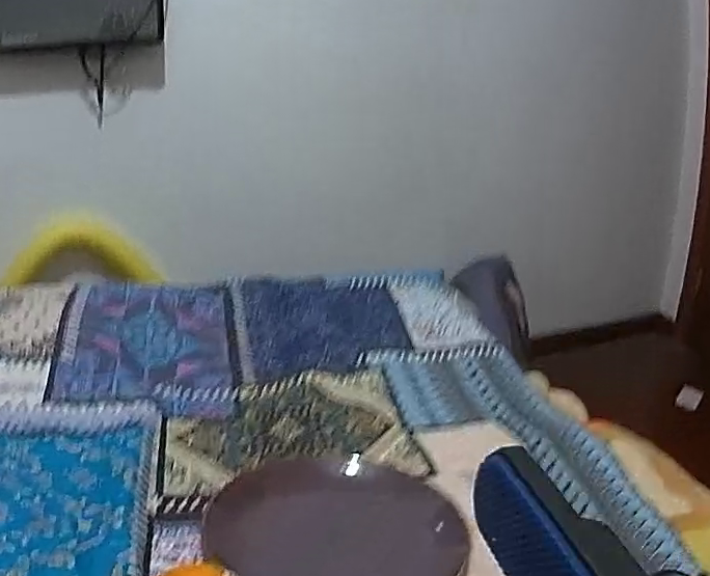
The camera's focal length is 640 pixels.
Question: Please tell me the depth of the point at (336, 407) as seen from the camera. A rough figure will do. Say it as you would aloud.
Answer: Six hundred thirty-seven millimetres.

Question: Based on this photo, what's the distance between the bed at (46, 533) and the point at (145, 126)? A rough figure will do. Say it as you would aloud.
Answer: One thousand one hundred fifty-seven millimetres.

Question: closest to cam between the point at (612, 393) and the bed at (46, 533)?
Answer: The bed at (46, 533).

